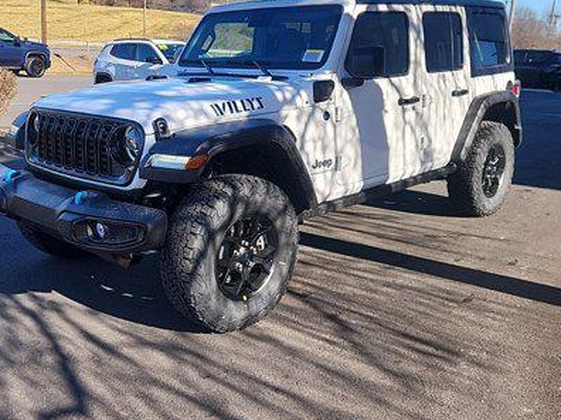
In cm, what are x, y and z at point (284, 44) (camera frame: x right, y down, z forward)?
(3, -120, 449)

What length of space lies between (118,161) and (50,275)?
1.54m

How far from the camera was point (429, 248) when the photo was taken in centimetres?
533

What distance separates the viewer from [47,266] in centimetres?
471

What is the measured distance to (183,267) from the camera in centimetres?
333

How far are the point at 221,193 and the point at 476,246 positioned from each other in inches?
112

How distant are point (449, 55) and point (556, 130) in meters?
9.05

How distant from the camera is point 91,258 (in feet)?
16.3

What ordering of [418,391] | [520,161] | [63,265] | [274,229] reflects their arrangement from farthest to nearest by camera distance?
1. [520,161]
2. [63,265]
3. [274,229]
4. [418,391]

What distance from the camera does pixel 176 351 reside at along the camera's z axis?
3.51m

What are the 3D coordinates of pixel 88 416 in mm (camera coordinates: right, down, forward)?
(-875, 938, 2882)

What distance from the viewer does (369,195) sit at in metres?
4.59

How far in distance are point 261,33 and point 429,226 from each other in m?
2.50

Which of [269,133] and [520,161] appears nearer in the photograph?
[269,133]

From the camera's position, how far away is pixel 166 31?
5492 cm

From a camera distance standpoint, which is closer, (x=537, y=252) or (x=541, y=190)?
(x=537, y=252)

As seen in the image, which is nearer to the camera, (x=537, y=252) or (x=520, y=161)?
(x=537, y=252)

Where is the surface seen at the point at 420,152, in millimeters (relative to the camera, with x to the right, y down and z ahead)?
(1123, -472, 5080)

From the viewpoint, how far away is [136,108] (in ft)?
11.2

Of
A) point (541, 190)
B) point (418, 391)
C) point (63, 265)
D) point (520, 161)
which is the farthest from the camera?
point (520, 161)

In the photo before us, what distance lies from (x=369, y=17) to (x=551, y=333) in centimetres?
241

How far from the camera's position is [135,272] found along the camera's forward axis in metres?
4.65

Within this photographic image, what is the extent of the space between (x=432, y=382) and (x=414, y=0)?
307 centimetres
